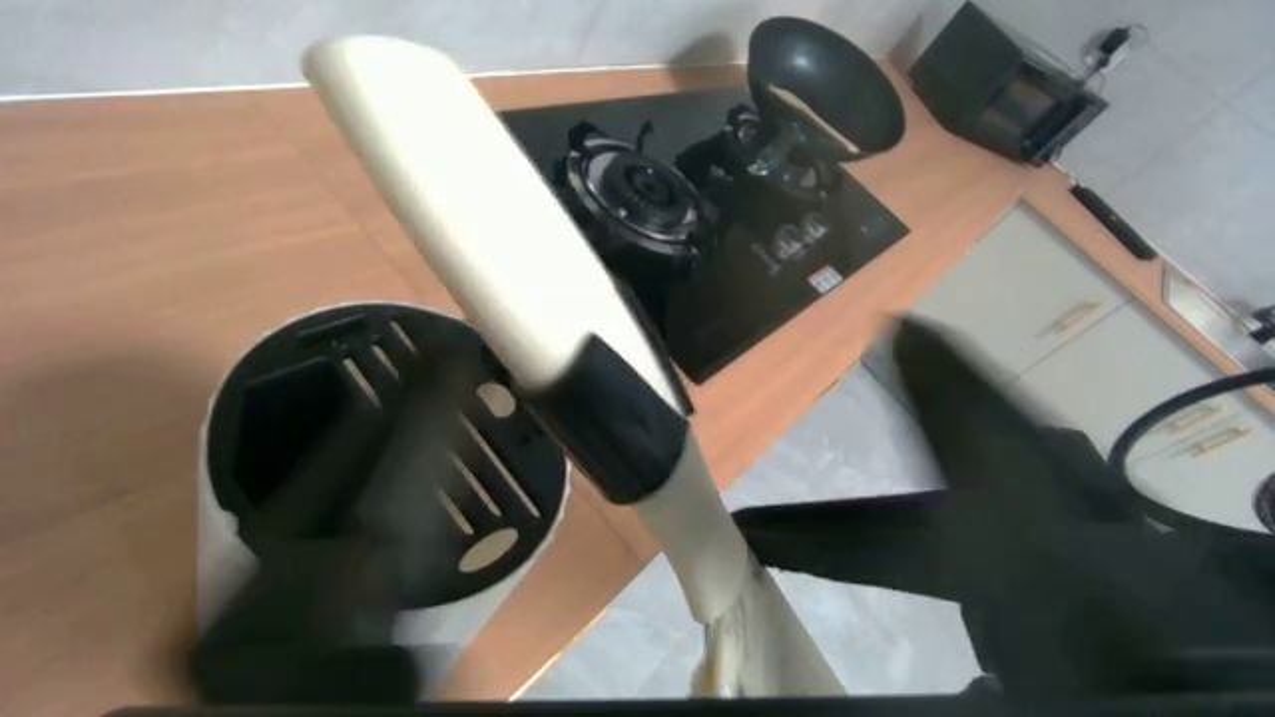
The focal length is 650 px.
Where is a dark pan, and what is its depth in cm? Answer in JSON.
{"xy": [827, 80], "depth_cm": 104.8}
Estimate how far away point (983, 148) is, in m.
1.606
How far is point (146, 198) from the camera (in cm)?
48.6
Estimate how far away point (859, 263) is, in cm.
93.6
